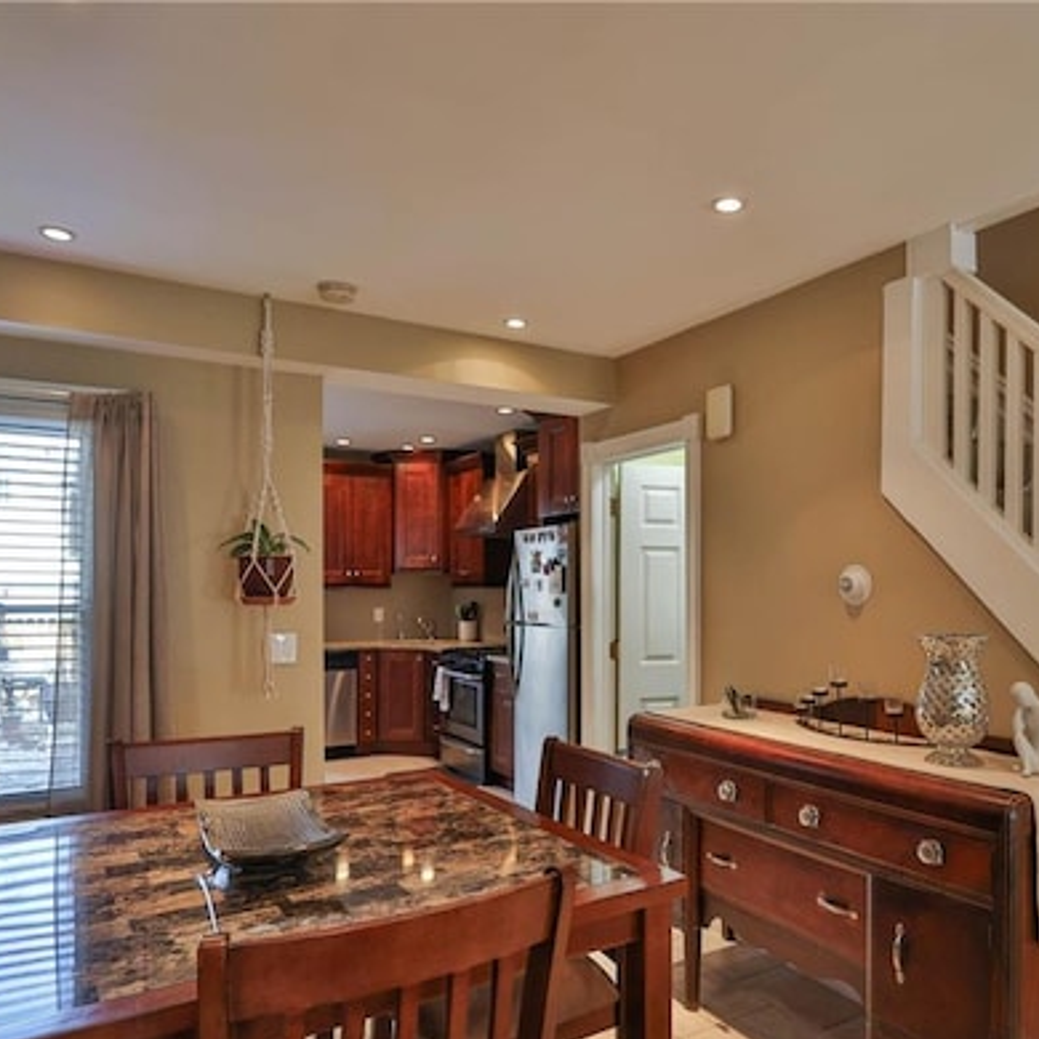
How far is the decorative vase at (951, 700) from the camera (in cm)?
233.6
